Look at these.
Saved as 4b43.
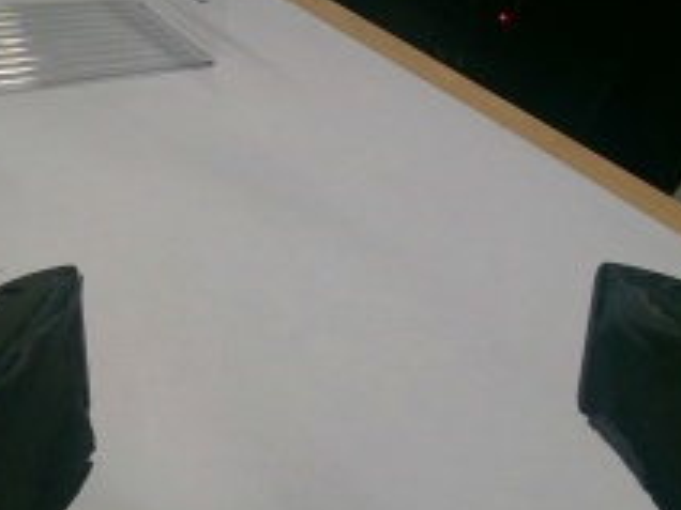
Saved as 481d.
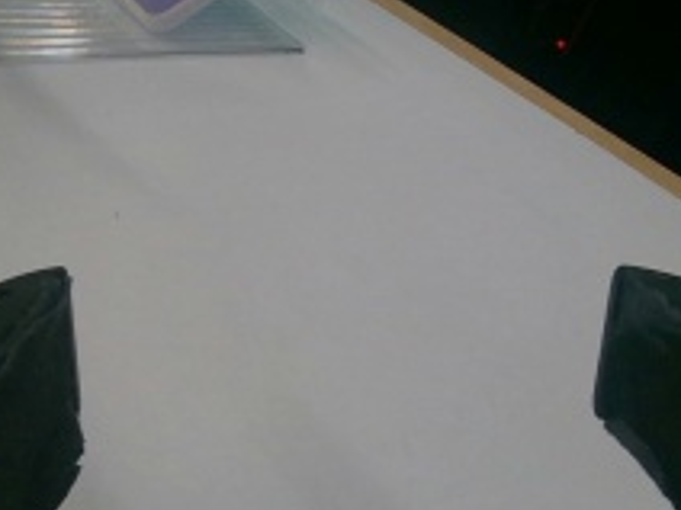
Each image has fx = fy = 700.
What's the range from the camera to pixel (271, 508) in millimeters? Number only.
180
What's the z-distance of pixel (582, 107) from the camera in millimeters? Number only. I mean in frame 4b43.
1658
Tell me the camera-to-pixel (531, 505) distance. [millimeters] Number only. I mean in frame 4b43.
228
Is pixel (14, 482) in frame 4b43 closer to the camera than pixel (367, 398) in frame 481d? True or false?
true
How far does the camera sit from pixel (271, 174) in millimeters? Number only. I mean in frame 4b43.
334
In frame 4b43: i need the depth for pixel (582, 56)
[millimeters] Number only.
1645
